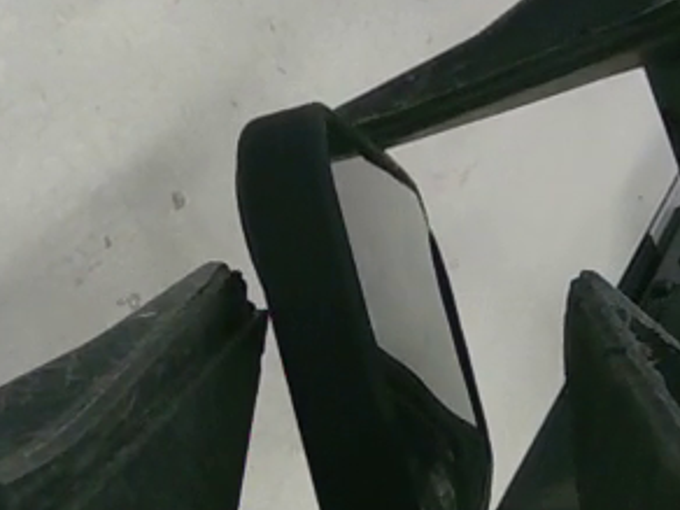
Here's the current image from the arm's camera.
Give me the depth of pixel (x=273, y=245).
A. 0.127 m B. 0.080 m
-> A
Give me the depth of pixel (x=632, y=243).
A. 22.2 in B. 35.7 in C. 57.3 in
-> A
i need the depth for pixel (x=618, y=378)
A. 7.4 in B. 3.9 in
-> B
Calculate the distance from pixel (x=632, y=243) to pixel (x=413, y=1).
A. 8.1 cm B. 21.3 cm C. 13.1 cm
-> B
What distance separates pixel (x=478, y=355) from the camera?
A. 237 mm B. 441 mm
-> B
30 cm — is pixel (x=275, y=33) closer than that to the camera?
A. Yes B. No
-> B
